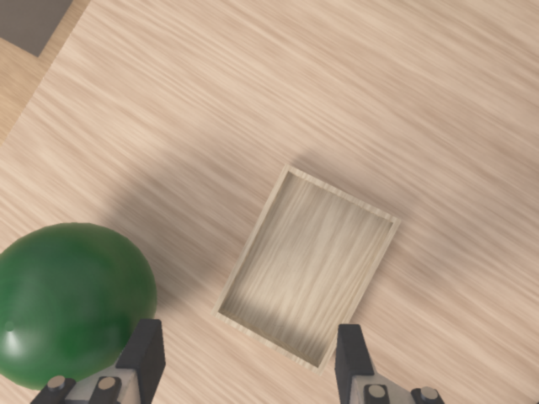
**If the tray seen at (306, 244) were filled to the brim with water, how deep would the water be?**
~0.8 centimeters

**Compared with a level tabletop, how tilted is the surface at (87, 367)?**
~50°

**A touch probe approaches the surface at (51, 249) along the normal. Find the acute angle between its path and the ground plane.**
~40°

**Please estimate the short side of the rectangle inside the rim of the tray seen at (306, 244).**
~5.1 centimeters

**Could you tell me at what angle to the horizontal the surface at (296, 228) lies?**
~0°

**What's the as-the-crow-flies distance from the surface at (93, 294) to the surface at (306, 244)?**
~9.1 centimeters

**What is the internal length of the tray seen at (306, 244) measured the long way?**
~7.1 centimeters

